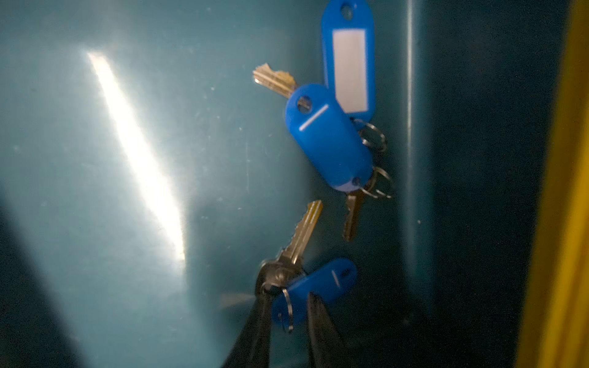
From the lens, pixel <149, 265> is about 0.09 metres away.
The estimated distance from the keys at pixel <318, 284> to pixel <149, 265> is 0.08 metres.
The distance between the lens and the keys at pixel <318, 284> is 0.10 metres.
